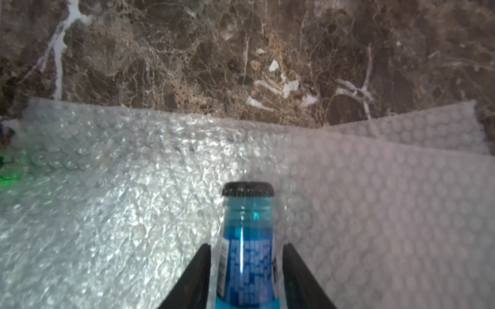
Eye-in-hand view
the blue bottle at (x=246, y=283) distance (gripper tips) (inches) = 0.7
